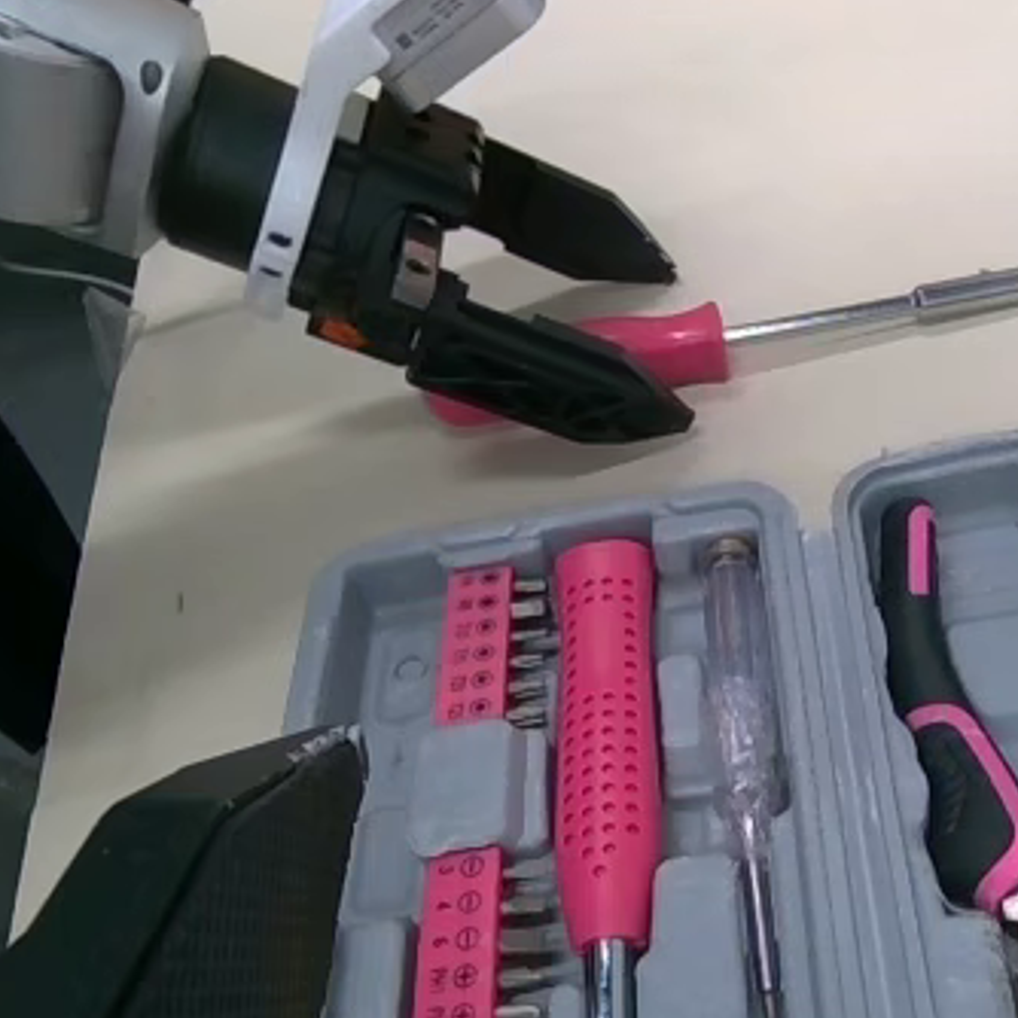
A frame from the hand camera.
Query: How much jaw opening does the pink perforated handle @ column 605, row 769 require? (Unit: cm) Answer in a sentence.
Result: I'd put it at 2.1 centimetres.
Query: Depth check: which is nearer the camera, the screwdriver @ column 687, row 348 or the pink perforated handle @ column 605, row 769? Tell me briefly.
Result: The pink perforated handle.
